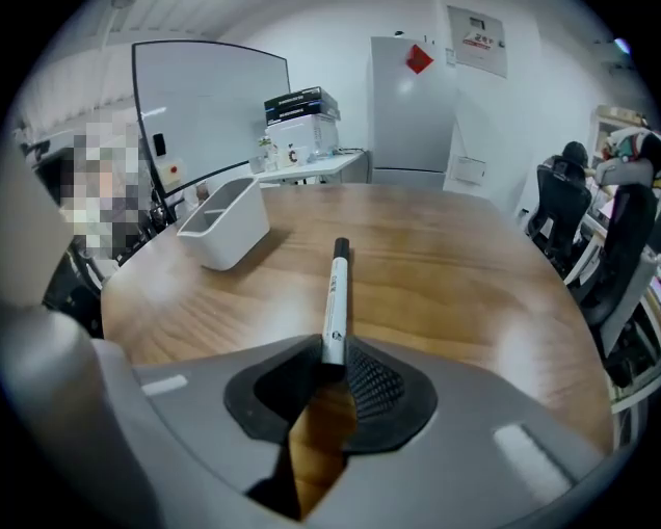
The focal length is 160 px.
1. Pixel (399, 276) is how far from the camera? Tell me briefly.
The camera is 153 millimeters from pixel (399, 276).
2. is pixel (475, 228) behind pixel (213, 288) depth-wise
yes
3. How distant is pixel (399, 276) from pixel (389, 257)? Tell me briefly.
Estimated: 32 millimeters.
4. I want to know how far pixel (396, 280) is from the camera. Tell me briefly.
The camera is 151 millimeters from pixel (396, 280).
